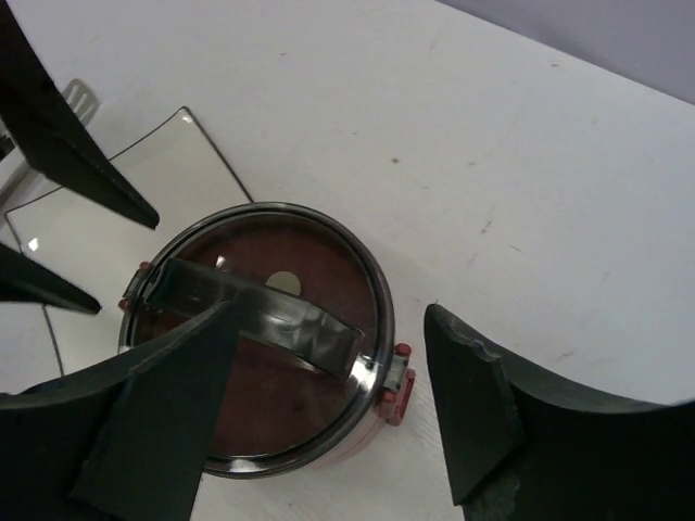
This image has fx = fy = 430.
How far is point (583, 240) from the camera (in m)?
0.371
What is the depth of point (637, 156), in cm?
39.8
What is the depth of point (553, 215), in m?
0.384
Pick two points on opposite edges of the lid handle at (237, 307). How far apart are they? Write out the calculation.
Real size ≈ 10.1 cm
Opposite edges: (155, 277), (357, 351)
Size in pixels = √((357 − 155)² + (351 − 277)²) = 215 px
